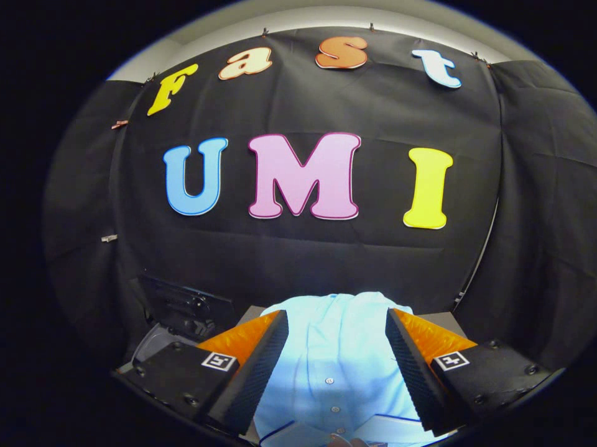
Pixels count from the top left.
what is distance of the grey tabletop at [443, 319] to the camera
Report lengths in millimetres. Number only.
258
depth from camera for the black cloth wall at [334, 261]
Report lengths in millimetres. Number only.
649
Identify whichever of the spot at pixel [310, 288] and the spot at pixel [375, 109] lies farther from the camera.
spot at pixel [310, 288]
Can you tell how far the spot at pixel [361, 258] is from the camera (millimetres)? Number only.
630
